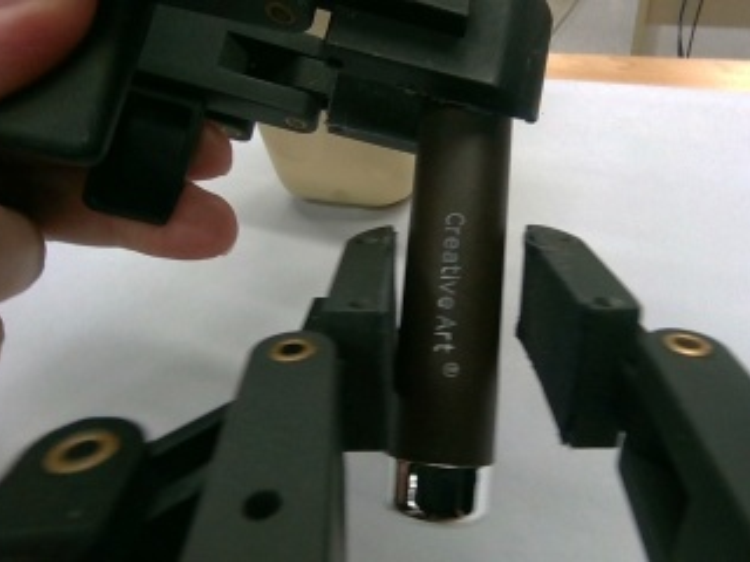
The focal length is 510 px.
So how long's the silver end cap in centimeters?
1.7cm

